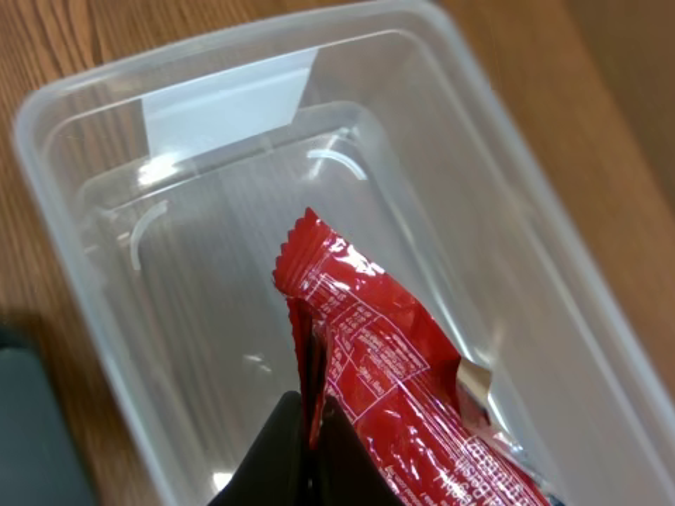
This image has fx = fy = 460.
Could you estimate how far the surface at 609,104 is from the camera in inches?
15.2
The surface at 287,366 closer than 20 inches to the lens?
yes
Please compute the straight-line distance between the surface at 201,479 and the surface at 328,435. Give it in inches.
7.3
How far does the camera sit from the surface at 186,66 in inches?
6.9
How far off is the surface at 608,142 from whoever took this picture in inches?
15.2
Find the depth of the surface at 166,96. Give it in inches.
7.3
